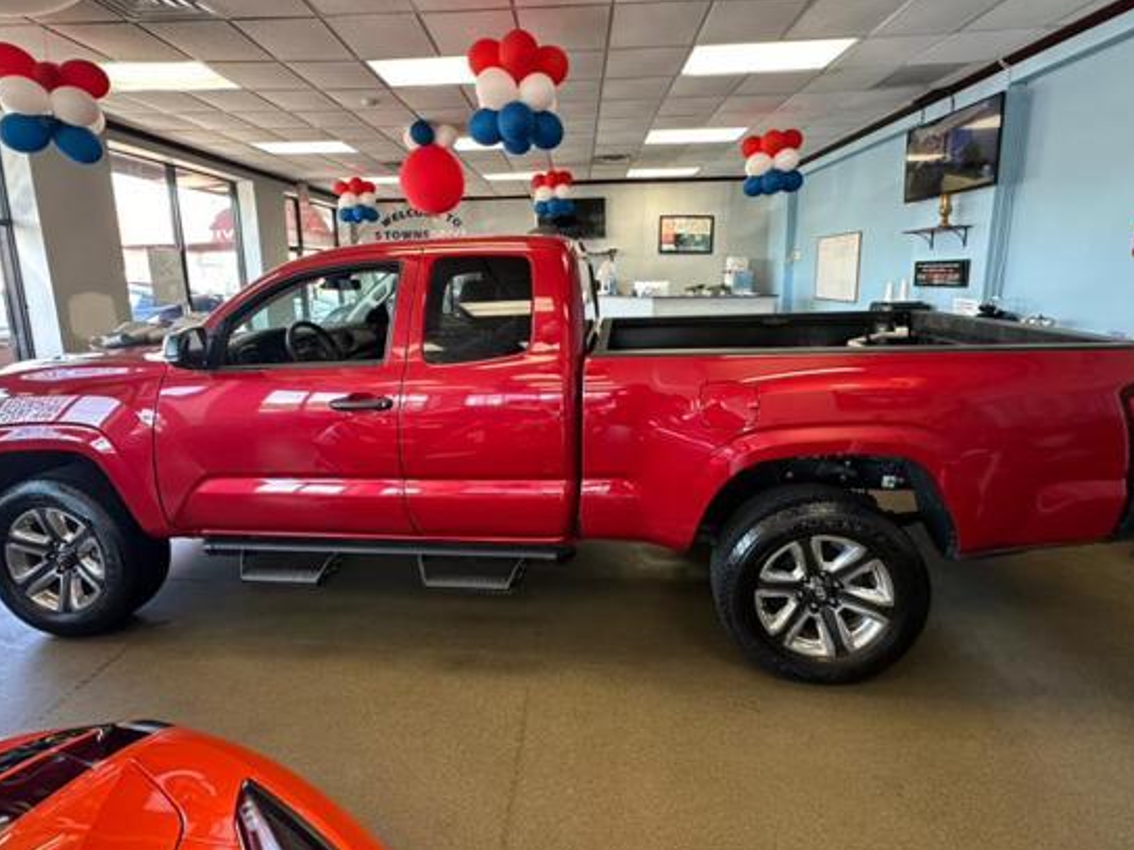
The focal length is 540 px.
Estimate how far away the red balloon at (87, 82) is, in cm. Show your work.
Edges: (57, 67), (111, 87)
Physical size ≈ 39.9 cm
Size in the image = √((111 − 57)² + (87 − 67)²) = 58 px
Distance from the camera = focal length × physical size ÷ size in the image = 540 × 39.9 ÷ 58 = 371.5 cm
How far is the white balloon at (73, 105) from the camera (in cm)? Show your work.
Edges: (50, 108), (100, 109)
Physical size ≈ 35.0 cm
Size in the image = √((100 − 50)² + (109 − 108)²) = 50 px
Distance from the camera = focal length × physical size ÷ size in the image = 540 × 35.0 ÷ 50 = 378.0 cm
